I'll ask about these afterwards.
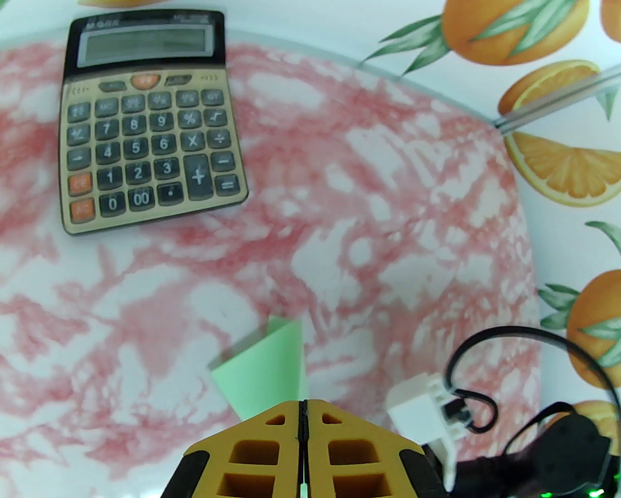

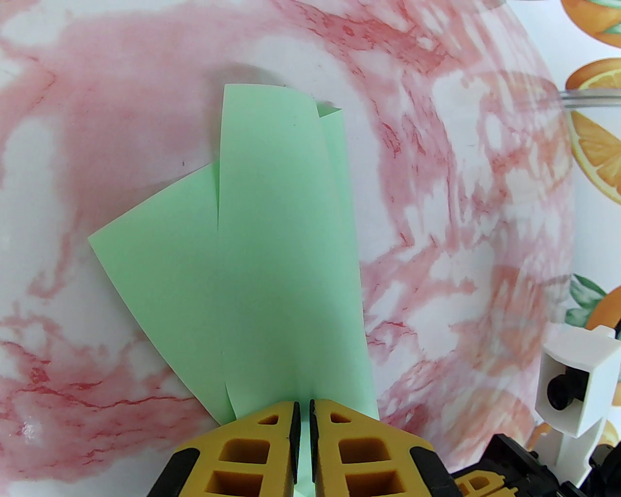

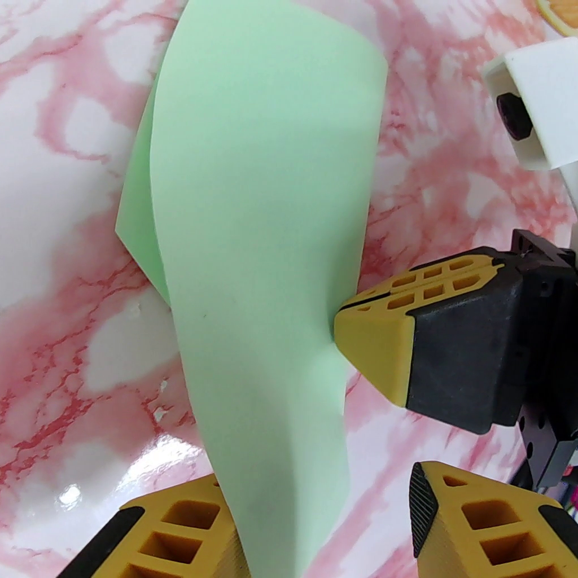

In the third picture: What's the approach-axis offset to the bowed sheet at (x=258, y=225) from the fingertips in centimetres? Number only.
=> 6.1
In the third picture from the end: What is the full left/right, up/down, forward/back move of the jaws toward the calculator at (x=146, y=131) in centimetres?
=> 10.0 left, 6.5 up, 16.6 forward
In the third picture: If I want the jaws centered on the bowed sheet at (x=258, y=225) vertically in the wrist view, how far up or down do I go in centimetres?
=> 4.5 up
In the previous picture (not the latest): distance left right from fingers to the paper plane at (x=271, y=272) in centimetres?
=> 0.2 left
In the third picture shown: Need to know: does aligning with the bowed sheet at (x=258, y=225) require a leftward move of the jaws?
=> Yes
